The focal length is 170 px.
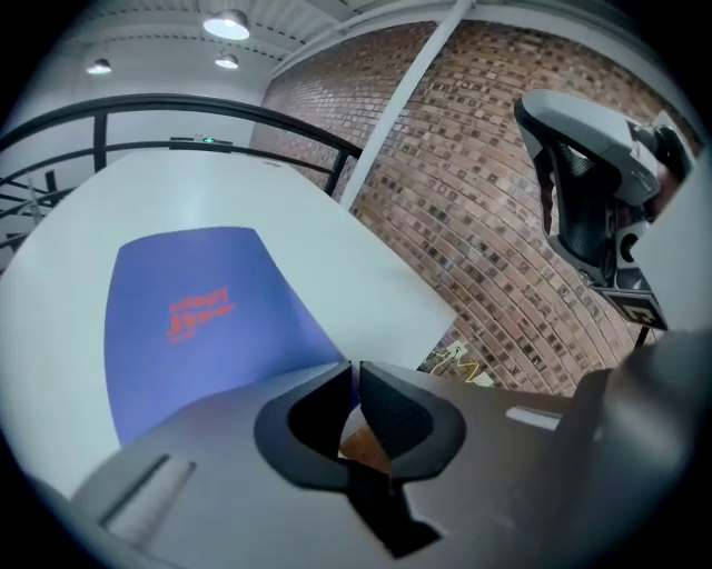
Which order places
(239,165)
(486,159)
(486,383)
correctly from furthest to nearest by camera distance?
1. (486,383)
2. (486,159)
3. (239,165)

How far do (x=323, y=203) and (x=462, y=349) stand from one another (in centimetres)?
97.2

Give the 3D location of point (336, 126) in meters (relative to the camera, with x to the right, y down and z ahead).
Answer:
(-0.181, -1.464, 1.234)

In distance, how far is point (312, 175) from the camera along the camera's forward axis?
5.095ft

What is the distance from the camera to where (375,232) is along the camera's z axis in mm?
1124

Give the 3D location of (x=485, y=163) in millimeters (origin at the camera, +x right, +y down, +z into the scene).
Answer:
(631, -576, 595)

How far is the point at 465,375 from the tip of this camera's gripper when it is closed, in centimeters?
103.7

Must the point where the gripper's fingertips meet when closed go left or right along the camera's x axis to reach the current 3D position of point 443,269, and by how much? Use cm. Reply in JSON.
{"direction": "right", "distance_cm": 46.4}

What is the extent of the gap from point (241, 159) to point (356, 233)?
527 millimetres

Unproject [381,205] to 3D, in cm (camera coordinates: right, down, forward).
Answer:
(16.8, -51.7, 106.1)

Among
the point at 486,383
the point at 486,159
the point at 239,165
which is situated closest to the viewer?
the point at 239,165

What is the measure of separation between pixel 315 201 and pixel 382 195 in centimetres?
84.2

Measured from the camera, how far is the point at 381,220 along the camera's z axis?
1.082m

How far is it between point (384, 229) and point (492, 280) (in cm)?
69.9

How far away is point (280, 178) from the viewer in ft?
1.316

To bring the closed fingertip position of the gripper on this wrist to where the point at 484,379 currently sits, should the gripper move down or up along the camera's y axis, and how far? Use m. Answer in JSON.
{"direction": "down", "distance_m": 0.486}

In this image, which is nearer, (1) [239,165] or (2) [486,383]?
(1) [239,165]

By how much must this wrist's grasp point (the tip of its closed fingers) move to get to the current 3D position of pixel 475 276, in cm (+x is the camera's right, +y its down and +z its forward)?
(58.6, -8.2, 62.3)

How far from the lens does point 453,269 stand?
808 mm

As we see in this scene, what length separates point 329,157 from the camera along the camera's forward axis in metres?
1.344

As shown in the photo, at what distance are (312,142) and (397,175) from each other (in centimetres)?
126.4

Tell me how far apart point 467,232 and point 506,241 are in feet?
0.628

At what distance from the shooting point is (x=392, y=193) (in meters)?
0.993

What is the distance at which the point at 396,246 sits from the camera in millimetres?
1029

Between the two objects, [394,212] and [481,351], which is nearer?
[481,351]

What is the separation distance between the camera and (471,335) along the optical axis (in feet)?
2.526

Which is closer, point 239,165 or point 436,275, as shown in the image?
point 239,165
